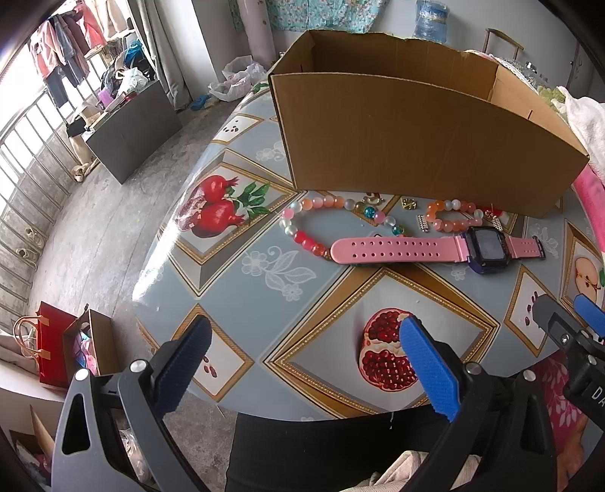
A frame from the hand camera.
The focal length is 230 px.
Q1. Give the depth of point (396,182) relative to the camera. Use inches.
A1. approx. 7.1 inches

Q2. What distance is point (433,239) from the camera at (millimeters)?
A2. approx. 164 millimeters

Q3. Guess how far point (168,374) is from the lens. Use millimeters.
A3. approx. 65 millimeters

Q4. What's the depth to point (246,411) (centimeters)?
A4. approx. 14.4 centimeters

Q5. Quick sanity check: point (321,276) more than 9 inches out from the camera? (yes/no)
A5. no

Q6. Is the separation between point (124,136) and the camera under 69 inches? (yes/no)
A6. yes

